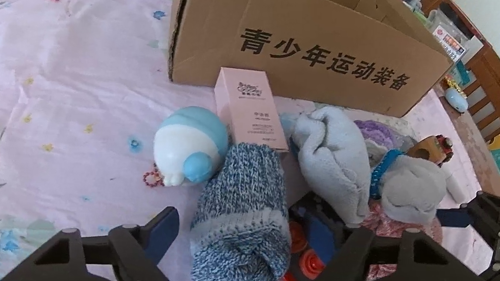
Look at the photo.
Toward the blue knitted roll, the cardboard box at pixel x=277, y=6 must move in the image in this vertical direction: down.
The blue knitted roll lies, in relation to the floral cloth at pixel x=61, y=91, on the right side of it in the image.
For the cardboard box at pixel x=277, y=6 to get to the floral cloth at pixel x=61, y=91, it must be dragged across the image to the left.
Which way the blue-and-white ball-shaped toy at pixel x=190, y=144 moves to reach the floral cloth at pixel x=61, y=91, left or right in the image: left.
In distance from the camera, the floral cloth at pixel x=61, y=91 compared with the blue knitted roll is farther.
Along the image's vertical axis, the cardboard box at pixel x=277, y=6 is displaced from the floral cloth at pixel x=61, y=91 in this direction: up.
The pink carton at pixel x=244, y=97 is the target; the vertical direction the blue-and-white ball-shaped toy needs to travel in the image is up.
